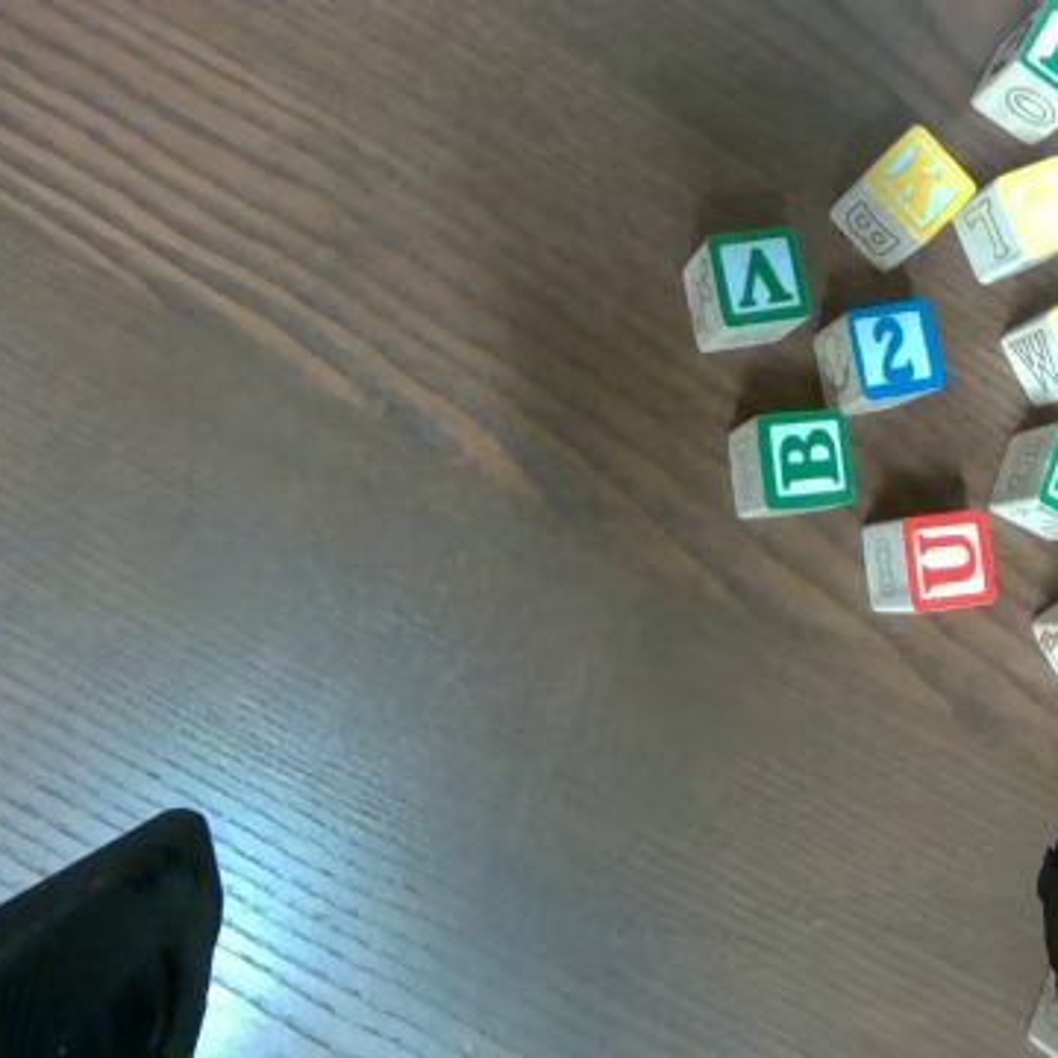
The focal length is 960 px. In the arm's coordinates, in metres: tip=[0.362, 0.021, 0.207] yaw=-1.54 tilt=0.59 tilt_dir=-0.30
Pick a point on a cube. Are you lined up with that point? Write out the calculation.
Cube: pixel (745, 274)
Spot straight below the gripper: (479, 698)
Offset right in the picture ≈ 0.077 m
Offset up in the picture ≈ 0.133 m
Picture right, in the arm's axes = (cos(yaw), sin(yaw)) = (cos(-1.54), sin(-1.54)) = (0.031, -1.000)
Picture up, in the arm's axes = (-sin(yaw), cos(yaw)) = (1.000, 0.031)
Move = offset right * picture right + offset up * picture up = 0.077 * (0.031, -1.000) + 0.133 * (1.000, 0.031) = (0.135, -0.073) m
Goal = tip + move = (0.362, 0.021) + (0.135, -0.073) = (0.497, -0.052) m
Length of the move = sqrt(0.135^2 + (-0.073)^2) = 0.153 m
Lined up (within 0.02 m)? 0.153 >= 0.02, so no
